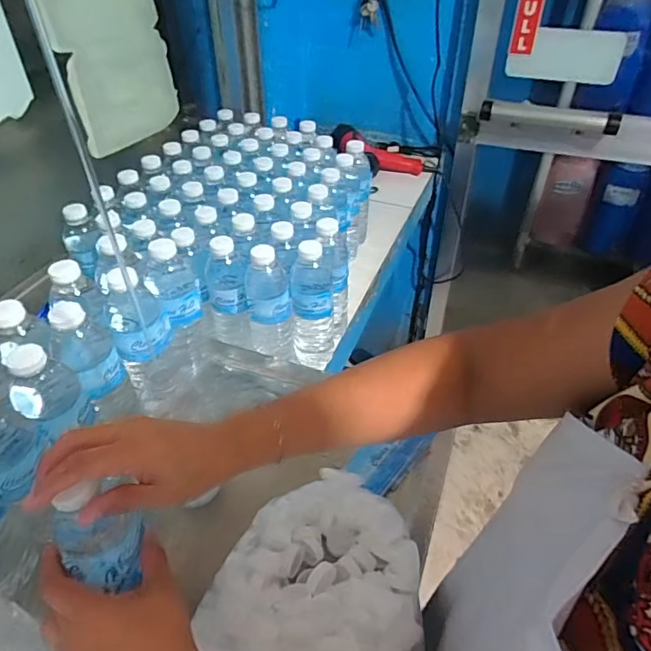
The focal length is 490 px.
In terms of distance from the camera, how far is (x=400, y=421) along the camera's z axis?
41.8 cm

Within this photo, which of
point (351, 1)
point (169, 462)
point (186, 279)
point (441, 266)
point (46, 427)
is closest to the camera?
point (169, 462)

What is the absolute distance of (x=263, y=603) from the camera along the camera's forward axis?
0.454m

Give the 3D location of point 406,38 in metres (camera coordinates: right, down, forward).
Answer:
(0.197, -0.697, 1.189)

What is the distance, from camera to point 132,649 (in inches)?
13.54

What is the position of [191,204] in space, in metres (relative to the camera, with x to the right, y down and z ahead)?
(-0.213, -0.191, 0.775)

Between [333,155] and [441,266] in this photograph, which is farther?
[441,266]

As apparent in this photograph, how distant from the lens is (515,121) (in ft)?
3.700

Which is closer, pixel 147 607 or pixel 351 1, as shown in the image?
pixel 147 607

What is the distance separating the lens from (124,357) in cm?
57.5

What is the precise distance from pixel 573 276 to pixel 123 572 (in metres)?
2.306

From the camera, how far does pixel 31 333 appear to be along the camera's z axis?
511 millimetres

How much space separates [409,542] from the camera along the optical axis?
485mm

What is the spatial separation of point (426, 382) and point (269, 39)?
40.87 inches

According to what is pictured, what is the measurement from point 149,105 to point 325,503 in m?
0.724

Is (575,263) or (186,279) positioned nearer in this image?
(186,279)

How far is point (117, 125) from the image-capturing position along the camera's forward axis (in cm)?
80.6

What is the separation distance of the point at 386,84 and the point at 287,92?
253 millimetres

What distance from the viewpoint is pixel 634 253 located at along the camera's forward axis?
7.094 ft

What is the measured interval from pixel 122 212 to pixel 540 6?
94.3 centimetres

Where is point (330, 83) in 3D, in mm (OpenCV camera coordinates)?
(14, -626, 1266)

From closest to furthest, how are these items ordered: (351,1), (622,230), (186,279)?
1. (186,279)
2. (351,1)
3. (622,230)

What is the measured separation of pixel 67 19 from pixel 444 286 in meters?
1.206
